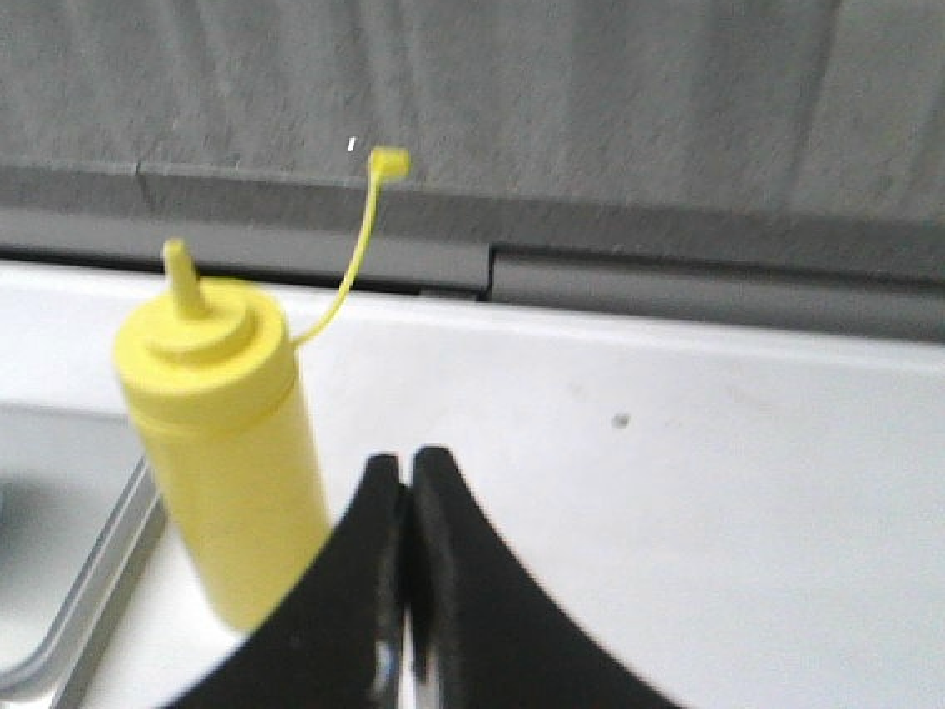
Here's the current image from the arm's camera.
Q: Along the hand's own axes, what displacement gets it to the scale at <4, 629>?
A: 0.169 m to the left, then 0.177 m down, then 0.168 m forward
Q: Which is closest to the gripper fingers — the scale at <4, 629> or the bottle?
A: the bottle
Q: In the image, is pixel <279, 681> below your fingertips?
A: yes
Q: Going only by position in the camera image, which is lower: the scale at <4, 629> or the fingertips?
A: the scale at <4, 629>
